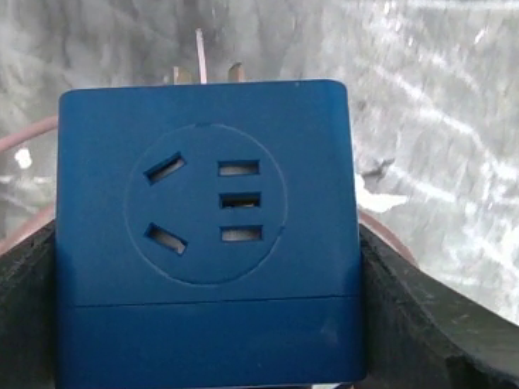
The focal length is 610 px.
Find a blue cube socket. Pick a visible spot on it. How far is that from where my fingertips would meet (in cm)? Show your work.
Where the fingertips would meet: at (219, 231), depth ≈ 14.9 cm
Blue cube socket: at (210, 276), depth ≈ 11.4 cm
Forward = object depth - fingertip depth = 11.4 - 14.9 = -3.5 cm
Right of the fingertips ≈ 0.0 cm
Down from the fingertips ≈ 0.4 cm
Straight-line distance = sqrt(forward^2 + right^2 + down^2) = sqrt((-3.5)^2 + 0.0^2 + 0.4^2) = 3.5 cm
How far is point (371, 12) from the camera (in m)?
0.220
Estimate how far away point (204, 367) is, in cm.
11.1
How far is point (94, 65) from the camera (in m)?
0.215
